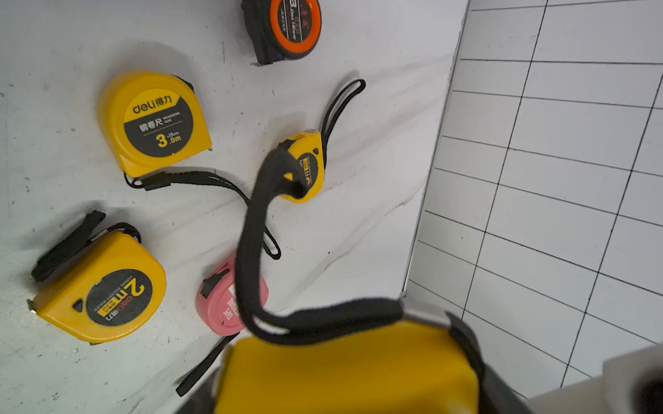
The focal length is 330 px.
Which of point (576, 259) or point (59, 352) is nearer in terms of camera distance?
point (59, 352)

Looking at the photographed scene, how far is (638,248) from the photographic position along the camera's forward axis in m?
0.447

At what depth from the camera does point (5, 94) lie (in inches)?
6.56

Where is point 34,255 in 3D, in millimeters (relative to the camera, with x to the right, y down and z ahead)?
(-174, 26, 197)

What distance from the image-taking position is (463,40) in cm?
56.6

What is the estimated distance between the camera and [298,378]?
0.245 ft

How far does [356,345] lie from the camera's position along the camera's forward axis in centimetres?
7.9

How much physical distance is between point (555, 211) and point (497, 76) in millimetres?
227

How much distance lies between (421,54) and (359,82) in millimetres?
159

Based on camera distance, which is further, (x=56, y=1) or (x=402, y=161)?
(x=402, y=161)

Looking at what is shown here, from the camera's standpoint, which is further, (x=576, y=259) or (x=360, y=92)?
(x=576, y=259)

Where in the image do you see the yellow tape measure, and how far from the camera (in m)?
(344,405), 0.071 m

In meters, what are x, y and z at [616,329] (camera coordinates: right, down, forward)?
(0.410, 0.164, 0.467)

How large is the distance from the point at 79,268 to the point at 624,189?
2.039 feet

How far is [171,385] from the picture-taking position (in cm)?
29.8

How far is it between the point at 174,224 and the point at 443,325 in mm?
230

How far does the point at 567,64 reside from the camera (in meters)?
0.482

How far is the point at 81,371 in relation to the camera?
23.8 centimetres
